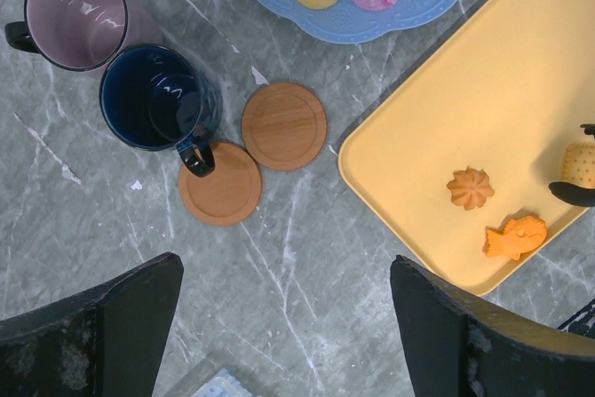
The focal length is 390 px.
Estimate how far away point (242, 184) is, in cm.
40.9
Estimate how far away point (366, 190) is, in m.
0.405
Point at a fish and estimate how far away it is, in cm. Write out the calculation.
Location: (520, 239)
Edges: (511, 219), (519, 257)
Span in the image = √((519 - 511)² + (257 - 219)²) = 39 px
True span ≈ 3.9 cm
Depth = focal length × true span / span in the image = 390 × 3.9 / 39 = 39.0 cm
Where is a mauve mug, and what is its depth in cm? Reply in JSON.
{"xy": [76, 31], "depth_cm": 36.8}
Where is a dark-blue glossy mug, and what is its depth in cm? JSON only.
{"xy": [160, 99], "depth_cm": 40.1}
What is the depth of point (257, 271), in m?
0.429
